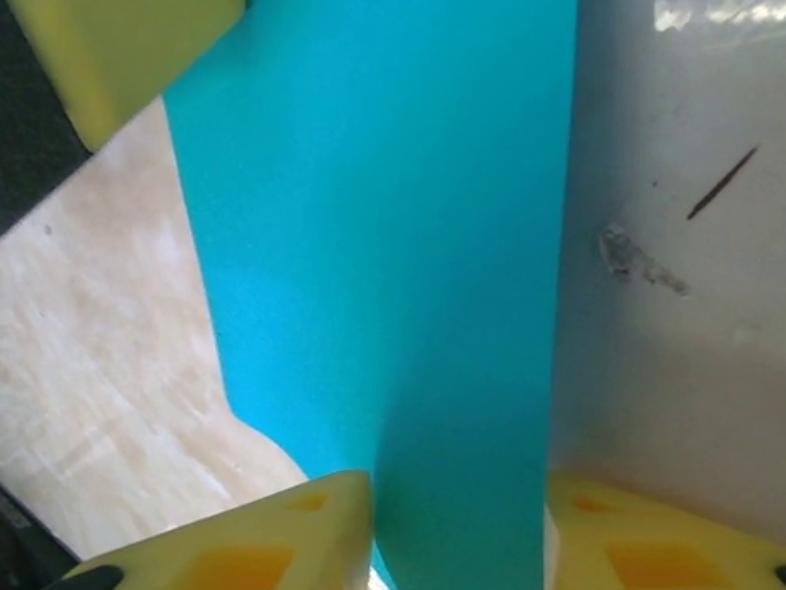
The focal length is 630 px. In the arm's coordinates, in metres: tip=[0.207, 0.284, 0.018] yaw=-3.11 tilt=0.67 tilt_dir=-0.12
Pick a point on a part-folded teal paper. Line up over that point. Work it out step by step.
Part-folded teal paper: at (370, 134)
Going straight down, the gripper lands at: (454, 497)
Error right in the picture ≈ -0.017 m
Error up in the picture ≈ 0.052 m
Picture right, in the arm's axes = (cos(yaw), sin(yaw)) = (cos(-3.11), sin(-3.11)) = (-1.000, -0.032)
Picture up, in the arm's axes = (-sin(yaw), cos(yaw)) = (0.032, -1.000)
Move = error right * picture right + error up * picture up = -0.017 * (-1.000, -0.032) + 0.052 * (0.032, -1.000) = (0.019, -0.051) m
Goal = tip + move = (0.207, 0.284) + (0.019, -0.051) = (0.226, 0.233) m
Length of the move = sqrt(0.019^2 + (-0.051)^2) = 0.054 m
Lined up already (within 0.02 m)? 0.054 >= 0.02, so no
